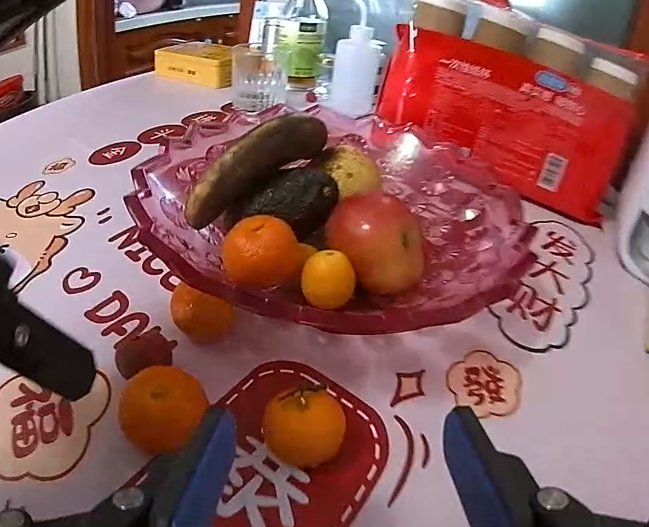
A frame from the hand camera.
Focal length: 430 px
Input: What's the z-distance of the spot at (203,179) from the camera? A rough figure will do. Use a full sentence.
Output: The estimated depth of the spot at (203,179) from the camera is 10 inches.
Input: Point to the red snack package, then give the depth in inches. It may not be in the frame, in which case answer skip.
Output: (506,127), 16 inches
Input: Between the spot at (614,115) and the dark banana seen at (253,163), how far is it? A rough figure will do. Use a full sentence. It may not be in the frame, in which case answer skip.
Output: distance from the dark banana seen at (253,163) to the spot at (614,115) is roughly 15 inches
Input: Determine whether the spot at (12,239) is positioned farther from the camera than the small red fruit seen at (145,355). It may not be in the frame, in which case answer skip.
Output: Yes
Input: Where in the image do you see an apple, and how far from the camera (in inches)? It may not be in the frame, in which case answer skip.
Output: (382,239), 10 inches
